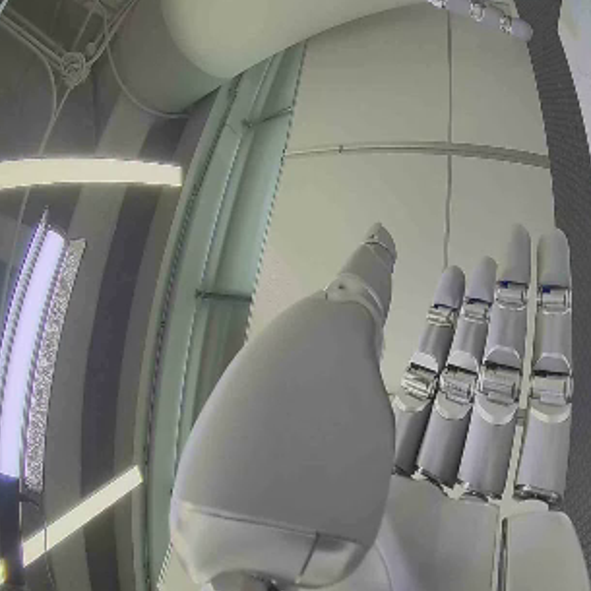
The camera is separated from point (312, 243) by 4.1 feet.
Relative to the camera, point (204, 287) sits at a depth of 6.7 feet.
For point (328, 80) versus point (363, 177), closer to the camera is point (363, 177).
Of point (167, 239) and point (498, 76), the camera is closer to point (498, 76).
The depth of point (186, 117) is 6.7 feet.
